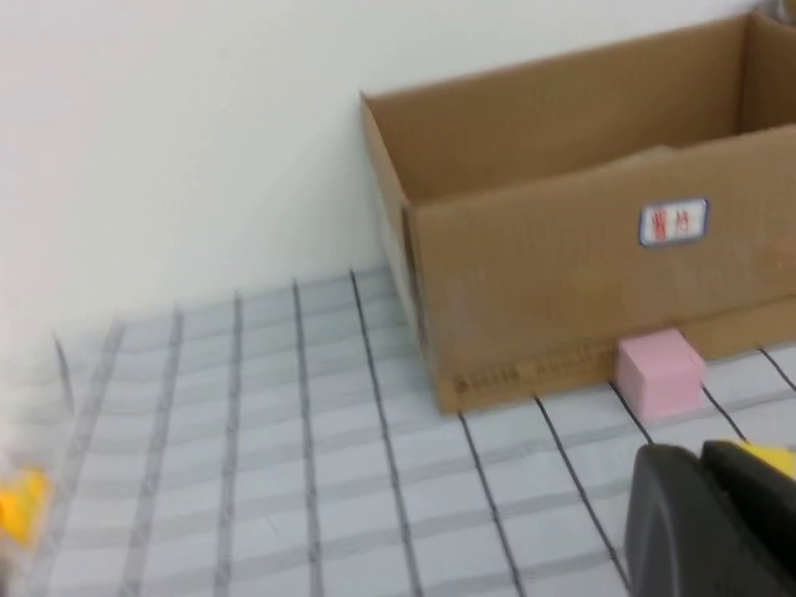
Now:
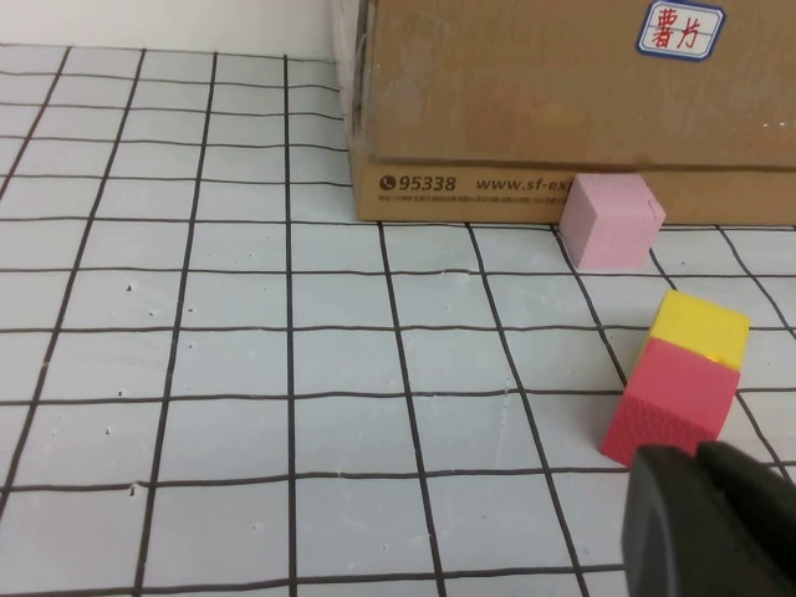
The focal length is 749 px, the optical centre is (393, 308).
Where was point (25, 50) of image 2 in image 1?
[145, 324]
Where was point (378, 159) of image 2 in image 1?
[448, 371]
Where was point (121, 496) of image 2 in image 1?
out of view
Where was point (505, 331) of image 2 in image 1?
[589, 499]
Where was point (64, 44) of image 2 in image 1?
[171, 313]
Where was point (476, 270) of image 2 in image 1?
[554, 444]
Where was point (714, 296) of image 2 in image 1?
[771, 423]
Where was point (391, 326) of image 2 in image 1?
[490, 516]
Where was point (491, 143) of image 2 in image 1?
[539, 337]
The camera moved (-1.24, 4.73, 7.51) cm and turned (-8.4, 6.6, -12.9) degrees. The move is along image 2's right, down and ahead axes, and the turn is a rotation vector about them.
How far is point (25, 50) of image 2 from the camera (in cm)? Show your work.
In image 1: (145, 324)
Lens distortion: small
With the camera's turn undone = (145, 324) rotated by (8.4, -6.6, 12.9) degrees = (57, 143)
Parallax in y = 143 - 50 = 93 px
Pixels from centre = 143 - 308 = -165 px
Depth = (focal length * move down - pixels from centre * move ahead) / parallax = (749 * 4.73 - (-165) * 7.51) / 93 = (3542.77 - (-1239.15)) / 93 = 4781.92 / 93 = 51.4 cm
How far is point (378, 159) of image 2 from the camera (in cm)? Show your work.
In image 1: (448, 371)
Lens distortion: small
With the camera's turn undone = (448, 371) rotated by (8.4, -6.6, 12.9) degrees = (359, 263)
Parallax in y = 263 - 159 = 104 px
Pixels from centre = 263 - 308 = -45 px
Depth = (focal length * move down - pixels from centre * move ahead) / parallax = (749 * 4.73 - (-45) * 7.51) / 104 = (3542.77 - (-337.95)) / 104 = 3880.72 / 104 = 37.3 cm
